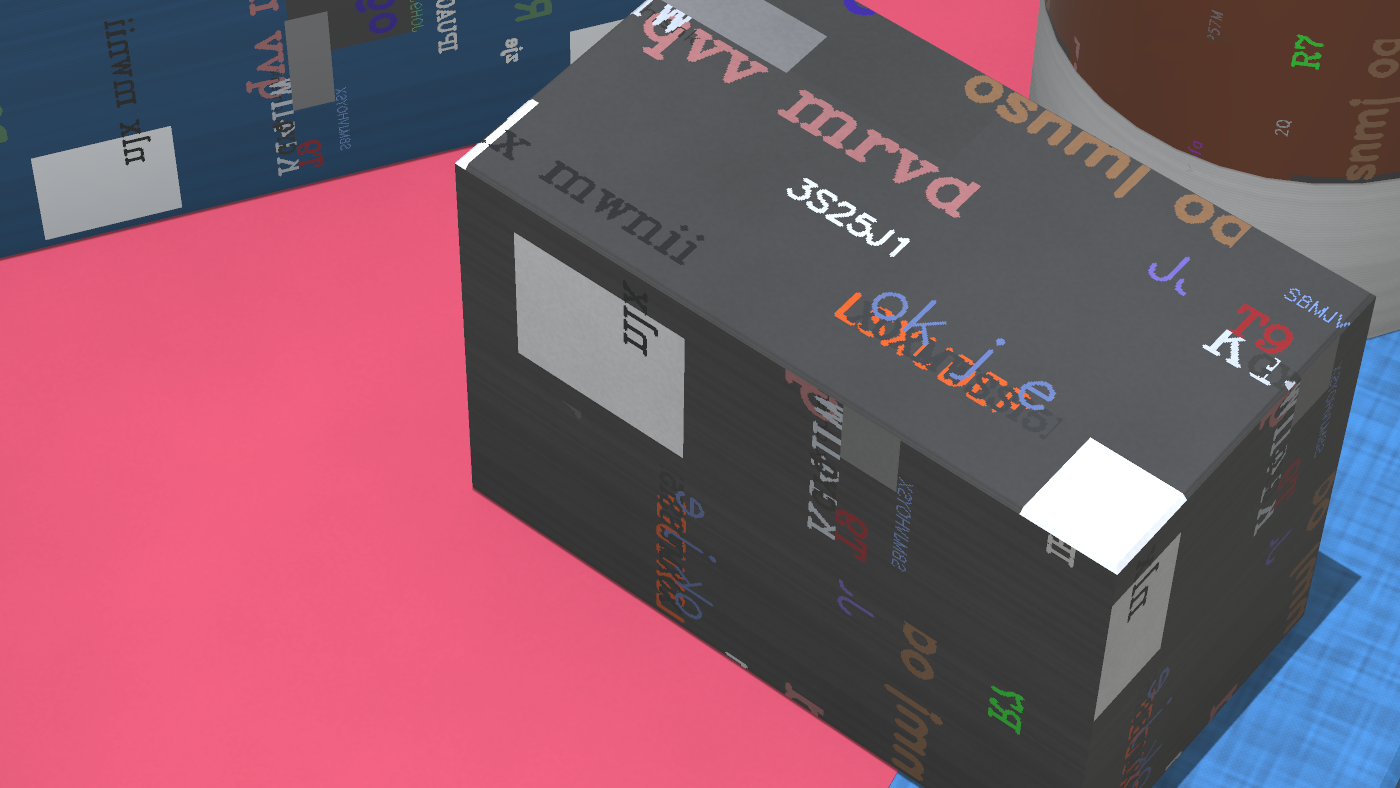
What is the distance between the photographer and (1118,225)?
1.808ft

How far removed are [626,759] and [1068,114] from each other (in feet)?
0.444

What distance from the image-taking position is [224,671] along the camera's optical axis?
595mm

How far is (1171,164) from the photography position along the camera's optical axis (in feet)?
2.025

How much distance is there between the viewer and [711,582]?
58.5cm

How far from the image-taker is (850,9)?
0.579 meters

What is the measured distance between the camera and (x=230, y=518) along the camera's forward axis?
0.614m

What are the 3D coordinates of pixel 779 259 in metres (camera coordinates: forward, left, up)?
(0.546, -0.011, 0.019)

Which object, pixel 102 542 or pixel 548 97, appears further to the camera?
pixel 102 542

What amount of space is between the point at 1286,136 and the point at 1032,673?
0.111m

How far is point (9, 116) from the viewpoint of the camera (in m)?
0.624

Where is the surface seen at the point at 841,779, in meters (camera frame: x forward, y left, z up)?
(0.583, -0.022, -0.059)

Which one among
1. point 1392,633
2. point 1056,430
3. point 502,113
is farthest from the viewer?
point 502,113

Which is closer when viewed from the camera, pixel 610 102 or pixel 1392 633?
pixel 610 102

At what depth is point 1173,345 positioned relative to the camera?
21.12 inches

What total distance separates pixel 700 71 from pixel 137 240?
12.9cm

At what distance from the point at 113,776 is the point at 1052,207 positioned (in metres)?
0.168

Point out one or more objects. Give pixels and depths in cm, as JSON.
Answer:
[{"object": "box", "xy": [901, 388], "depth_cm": 53.1}]
